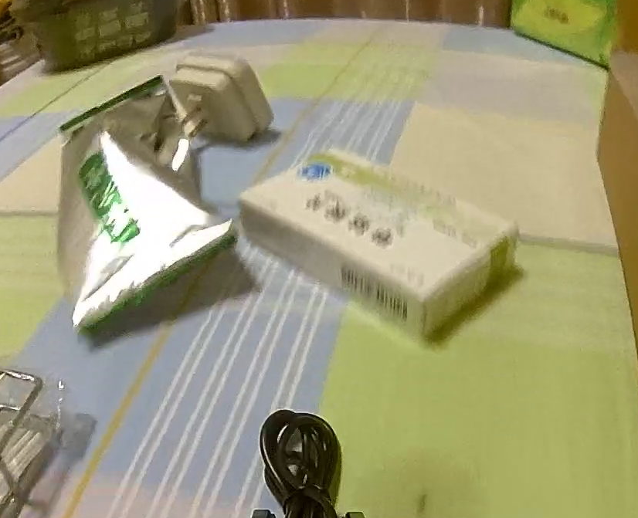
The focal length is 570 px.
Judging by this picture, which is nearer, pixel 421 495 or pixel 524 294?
pixel 421 495

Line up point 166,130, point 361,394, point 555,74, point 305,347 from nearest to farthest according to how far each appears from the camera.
point 361,394, point 305,347, point 166,130, point 555,74

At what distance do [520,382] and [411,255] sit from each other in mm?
68

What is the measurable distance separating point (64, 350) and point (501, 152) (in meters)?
0.286

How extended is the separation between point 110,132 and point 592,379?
0.257 metres

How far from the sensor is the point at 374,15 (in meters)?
1.444

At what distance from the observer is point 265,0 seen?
1.444 meters

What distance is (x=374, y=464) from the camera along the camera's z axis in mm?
184

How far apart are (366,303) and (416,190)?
0.066 m

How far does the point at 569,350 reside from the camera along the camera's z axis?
0.222 meters

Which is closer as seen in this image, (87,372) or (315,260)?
(87,372)

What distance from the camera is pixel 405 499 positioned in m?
0.172

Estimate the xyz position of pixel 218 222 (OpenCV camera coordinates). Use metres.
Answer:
(-0.044, -0.017, 0.254)

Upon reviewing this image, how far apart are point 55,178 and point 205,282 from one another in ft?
0.627

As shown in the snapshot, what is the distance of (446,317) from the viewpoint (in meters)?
0.235

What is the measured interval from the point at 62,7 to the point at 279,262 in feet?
1.548

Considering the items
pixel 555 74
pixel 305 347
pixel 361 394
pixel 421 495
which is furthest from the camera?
pixel 555 74

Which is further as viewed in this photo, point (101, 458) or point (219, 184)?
point (219, 184)

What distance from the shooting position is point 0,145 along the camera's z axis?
0.461m

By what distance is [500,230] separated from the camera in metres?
0.248

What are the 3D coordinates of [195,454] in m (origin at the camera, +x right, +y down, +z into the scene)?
(-0.044, 0.067, 0.191)

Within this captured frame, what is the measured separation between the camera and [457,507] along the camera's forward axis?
0.550 feet

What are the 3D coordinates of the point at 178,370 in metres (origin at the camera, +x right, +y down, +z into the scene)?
(-0.057, 0.044, 0.226)
